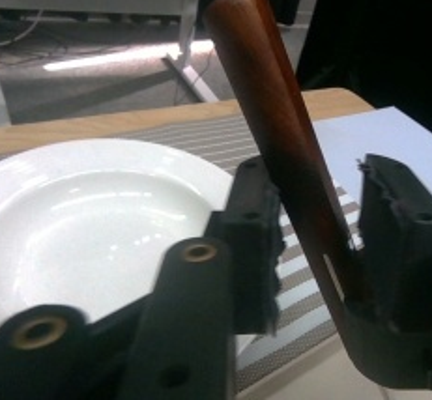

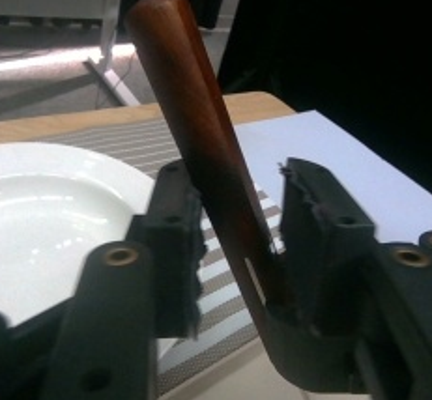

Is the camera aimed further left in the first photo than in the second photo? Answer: Yes
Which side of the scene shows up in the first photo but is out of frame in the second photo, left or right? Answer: Left
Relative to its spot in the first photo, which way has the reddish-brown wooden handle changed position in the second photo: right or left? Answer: Left
